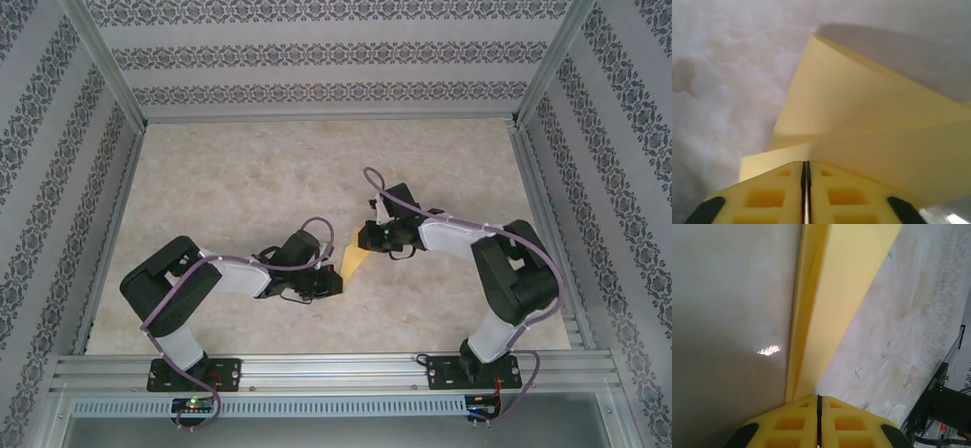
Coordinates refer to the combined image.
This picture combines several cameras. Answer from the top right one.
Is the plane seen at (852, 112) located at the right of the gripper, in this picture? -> Yes.
